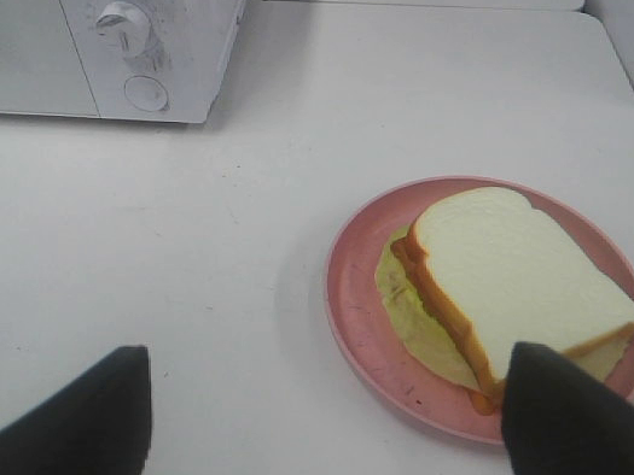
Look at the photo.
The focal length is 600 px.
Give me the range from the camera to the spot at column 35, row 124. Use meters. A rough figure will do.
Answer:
Depth: 0.55 m.
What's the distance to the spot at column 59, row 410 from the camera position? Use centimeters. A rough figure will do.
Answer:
It's about 9 cm away.
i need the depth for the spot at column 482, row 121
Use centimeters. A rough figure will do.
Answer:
The camera is 55 cm from the spot at column 482, row 121.
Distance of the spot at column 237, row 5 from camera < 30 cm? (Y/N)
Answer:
N
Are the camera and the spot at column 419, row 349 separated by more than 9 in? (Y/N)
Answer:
Y
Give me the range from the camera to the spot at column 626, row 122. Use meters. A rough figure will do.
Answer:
I'd say 0.56 m.
